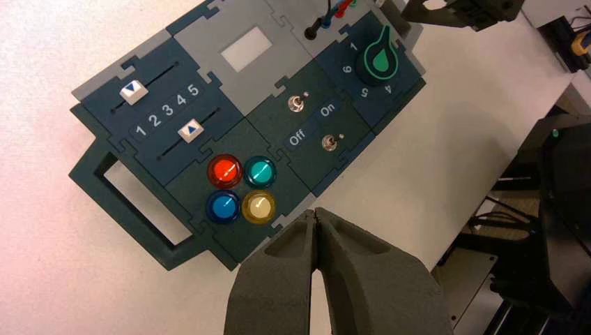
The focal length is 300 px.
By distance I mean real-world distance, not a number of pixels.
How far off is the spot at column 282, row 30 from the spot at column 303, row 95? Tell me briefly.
About 7.9cm.
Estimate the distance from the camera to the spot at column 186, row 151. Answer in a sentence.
It's about 28.0cm away.
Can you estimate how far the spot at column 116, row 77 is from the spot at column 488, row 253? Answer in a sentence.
I get 70.1cm.
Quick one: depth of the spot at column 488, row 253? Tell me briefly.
61.2cm.
